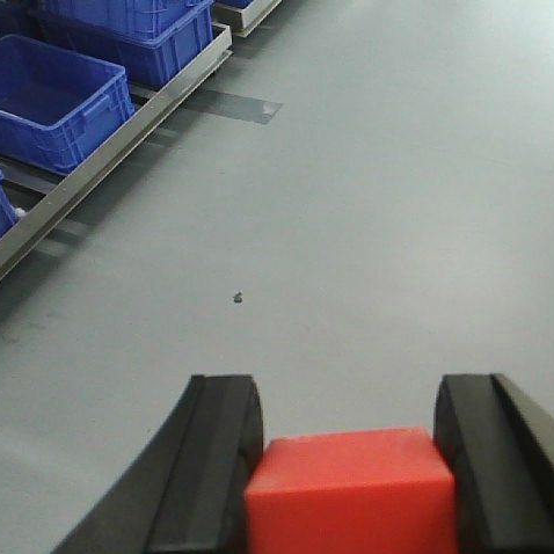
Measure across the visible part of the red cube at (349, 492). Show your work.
Real size ≈ 3.5 cm
Endpoints: (246, 492), (453, 492)
Size in pixels = 453 − 246 = 207 px
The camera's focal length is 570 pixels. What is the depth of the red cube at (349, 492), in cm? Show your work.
Depth = focal length × real size / size in pixels = 570 × 3.5 / 207 = 9.6 cm
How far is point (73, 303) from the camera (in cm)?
152.5
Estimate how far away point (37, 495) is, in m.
1.18
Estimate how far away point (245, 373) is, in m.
1.30
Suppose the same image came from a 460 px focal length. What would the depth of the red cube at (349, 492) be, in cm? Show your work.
Depth = focal length × real size / size in pixels = 460 × 3.5 / 207 = 7.8 cm
